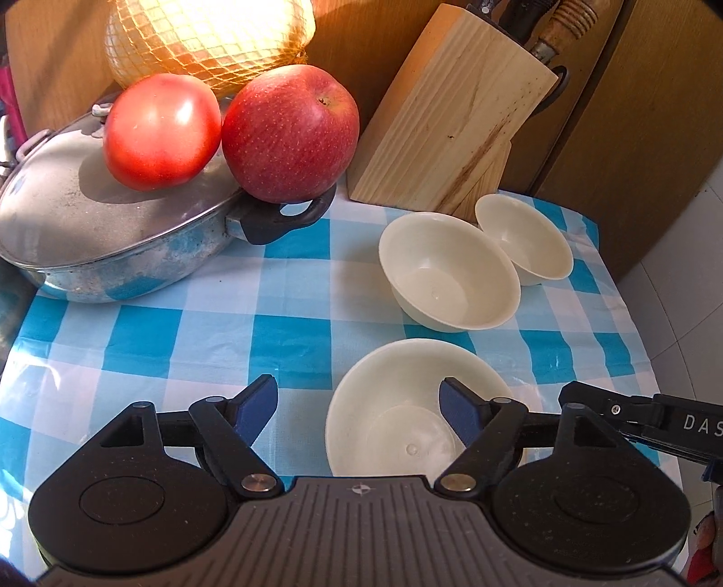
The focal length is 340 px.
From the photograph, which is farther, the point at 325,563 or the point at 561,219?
the point at 561,219

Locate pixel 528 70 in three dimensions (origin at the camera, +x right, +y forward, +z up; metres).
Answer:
(0.146, 0.214, 0.204)

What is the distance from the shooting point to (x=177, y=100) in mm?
126

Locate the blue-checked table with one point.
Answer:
(181, 325)

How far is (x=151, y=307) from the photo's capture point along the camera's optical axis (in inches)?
8.72

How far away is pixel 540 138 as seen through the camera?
350mm

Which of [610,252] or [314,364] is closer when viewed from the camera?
[314,364]

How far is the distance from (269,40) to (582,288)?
1.332ft

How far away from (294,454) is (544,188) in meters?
0.455

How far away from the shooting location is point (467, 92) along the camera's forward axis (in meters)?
0.239

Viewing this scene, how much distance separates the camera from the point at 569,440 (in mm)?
66

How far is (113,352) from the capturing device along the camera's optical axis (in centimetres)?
19.3

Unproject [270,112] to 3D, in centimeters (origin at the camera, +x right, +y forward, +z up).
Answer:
(-4.6, 14.7, 9.8)

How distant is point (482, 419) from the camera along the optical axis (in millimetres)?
103

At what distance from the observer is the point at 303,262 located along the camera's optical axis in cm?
27.7

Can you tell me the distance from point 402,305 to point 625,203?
0.483 metres

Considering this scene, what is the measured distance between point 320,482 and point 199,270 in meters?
0.234

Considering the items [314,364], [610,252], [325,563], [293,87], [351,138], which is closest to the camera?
[325,563]
